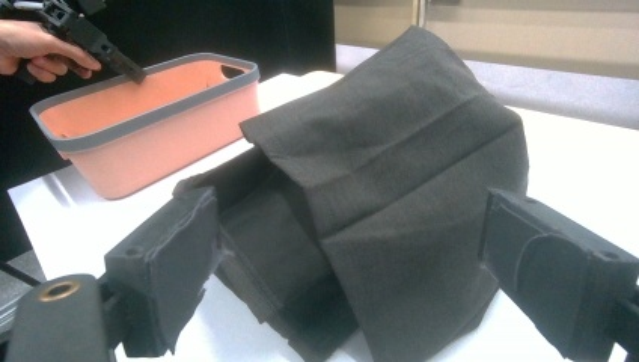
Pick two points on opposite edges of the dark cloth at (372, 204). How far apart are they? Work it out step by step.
Actual span ≈ 18.7 cm
Endpoints: (312, 96), (449, 340)
Span in pixels = √((449 - 312)² + (340 - 96)²) = 280 px
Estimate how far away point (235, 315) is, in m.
0.254
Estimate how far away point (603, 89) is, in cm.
158.7
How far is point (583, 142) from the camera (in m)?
0.421
